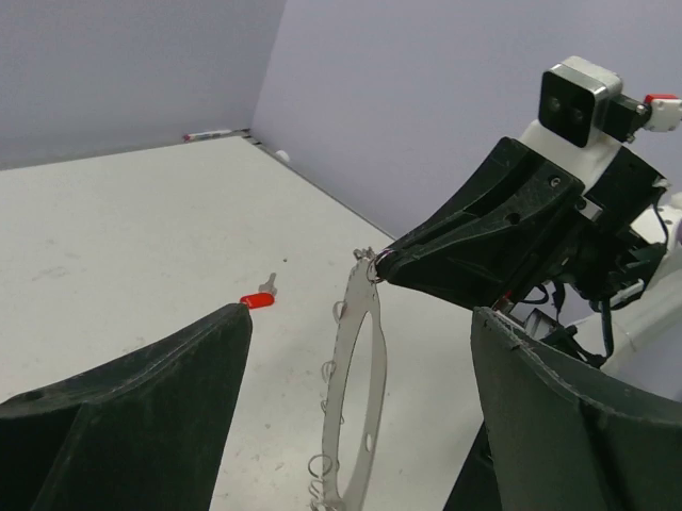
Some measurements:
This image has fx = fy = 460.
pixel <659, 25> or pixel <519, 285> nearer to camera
pixel <519, 285>
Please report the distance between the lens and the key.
0.623 metres
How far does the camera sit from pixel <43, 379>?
0.440 metres
